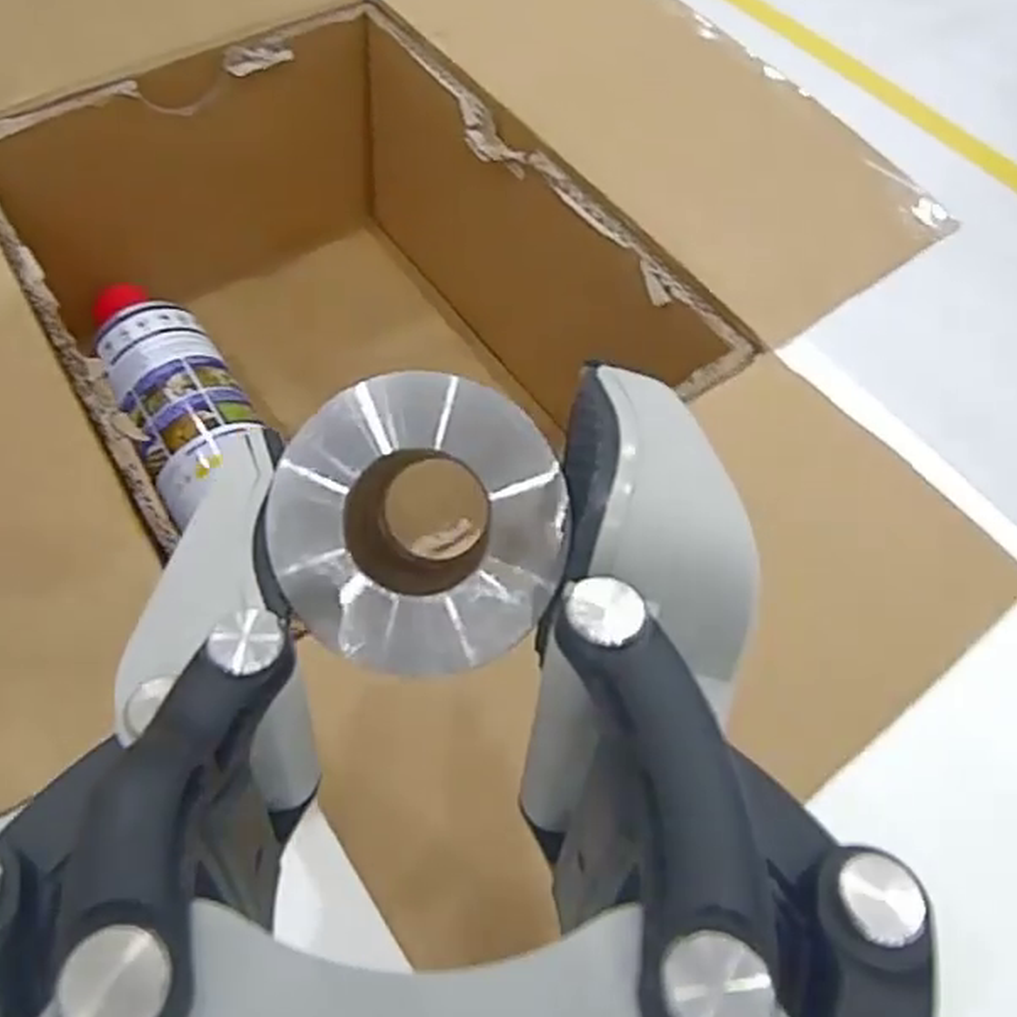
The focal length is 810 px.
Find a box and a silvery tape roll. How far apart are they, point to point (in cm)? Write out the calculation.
Box: at (505, 168), depth ≈ 40.0 cm
Silvery tape roll: at (364, 581), depth ≈ 11.1 cm
Offset across the image ≈ 16.0 cm
Depth offset = 40.0 - 11.1 = 28.9 cm
Total distance = sqrt(offset across the image^2 + depth offset^2) = sqrt(16.0^2 + 28.9^2) = 33.0 cm
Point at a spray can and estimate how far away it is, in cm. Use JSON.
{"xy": [183, 402], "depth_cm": 39.9}
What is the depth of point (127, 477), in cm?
27.2
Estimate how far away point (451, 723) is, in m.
0.23
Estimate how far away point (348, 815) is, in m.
0.21
